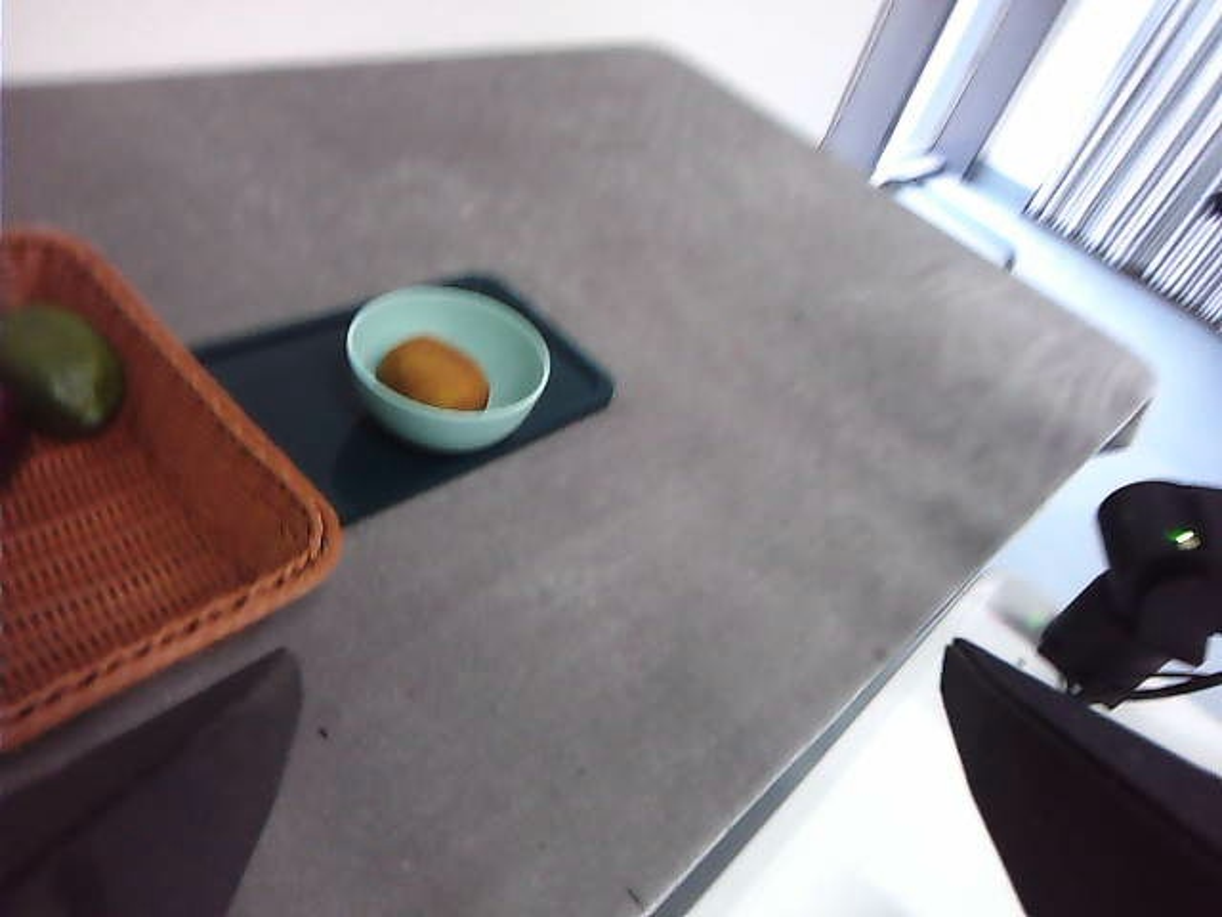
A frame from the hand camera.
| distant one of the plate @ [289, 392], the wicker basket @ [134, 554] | the plate |
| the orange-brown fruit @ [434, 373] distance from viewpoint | 53 centimetres |
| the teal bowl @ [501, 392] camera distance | 57 centimetres |
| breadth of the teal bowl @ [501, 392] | 12 centimetres |
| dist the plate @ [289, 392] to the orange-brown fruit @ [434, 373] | 9 centimetres |
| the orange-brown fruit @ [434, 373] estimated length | 7 centimetres |
